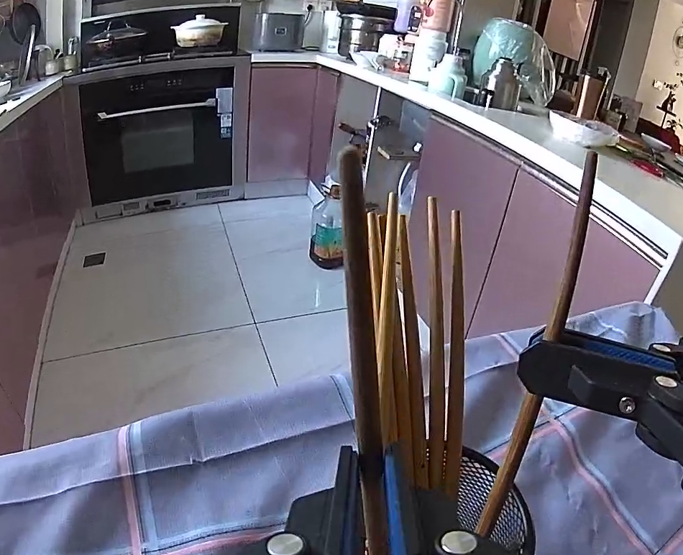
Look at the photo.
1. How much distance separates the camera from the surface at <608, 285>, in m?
0.721
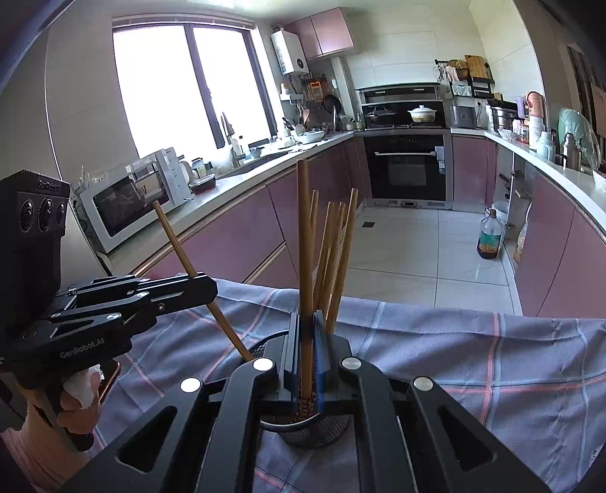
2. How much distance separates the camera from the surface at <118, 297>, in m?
0.123
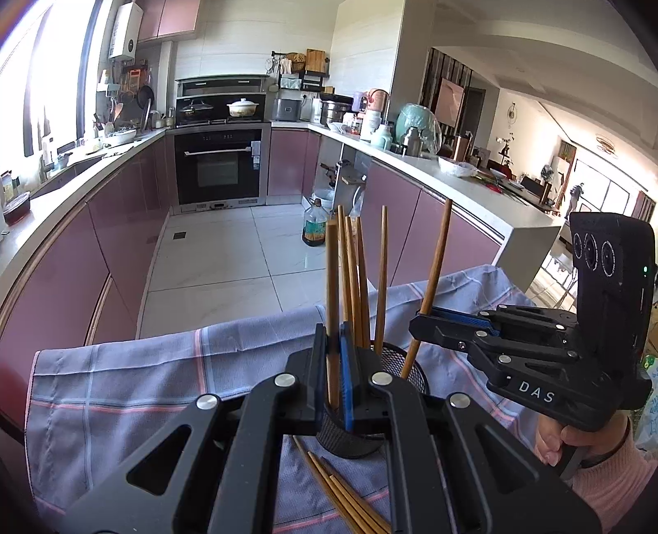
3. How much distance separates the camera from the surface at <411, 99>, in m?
1.473
